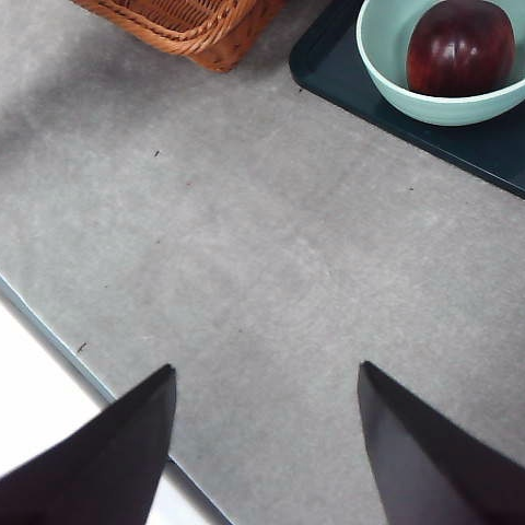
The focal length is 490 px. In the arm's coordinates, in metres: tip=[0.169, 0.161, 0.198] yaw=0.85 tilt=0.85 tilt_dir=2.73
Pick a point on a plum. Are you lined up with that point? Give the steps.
Plum: pixel (461, 46)
Going straight down, the gripper lands at: (366, 441)
Gap right in the picture ≈ 0.075 m
Gap up in the picture ≈ 0.201 m
Picture right, in the arm's axes = (cos(yaw), sin(yaw)) = (cos(0.85), sin(0.85)) = (0.660, 0.751)
Picture up, in the arm's axes = (-sin(yaw), cos(yaw)) = (-0.751, 0.660)
Move = gap right × picture right + gap up × picture up = 0.075 × (0.660, 0.751) + 0.201 × (-0.751, 0.660) = (-0.101, 0.189) m
New position = tip + move = (0.169, 0.161) + (-0.101, 0.189) = (0.068, 0.350) m
Length of the move = √((-0.101)² + 0.189²) = 0.214 m
Lined up (within 0.02 m)? 0.214 ≥ 0.02, so no
